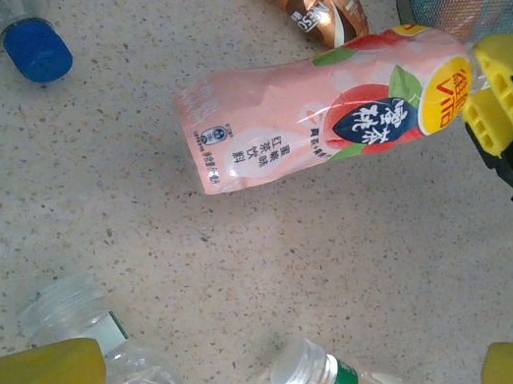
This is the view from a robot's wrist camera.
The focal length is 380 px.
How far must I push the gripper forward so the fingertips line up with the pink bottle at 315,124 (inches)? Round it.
5in
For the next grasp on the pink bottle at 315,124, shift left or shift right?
right
